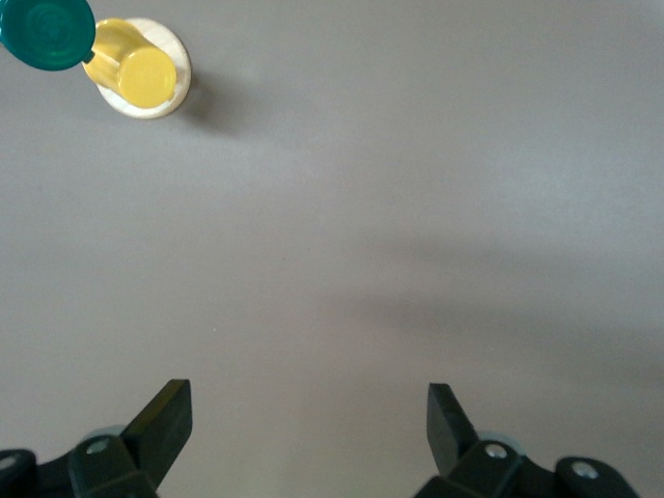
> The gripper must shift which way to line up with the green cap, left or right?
left
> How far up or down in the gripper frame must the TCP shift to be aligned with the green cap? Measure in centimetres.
up 21.3
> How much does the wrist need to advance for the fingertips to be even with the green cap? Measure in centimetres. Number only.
15.1
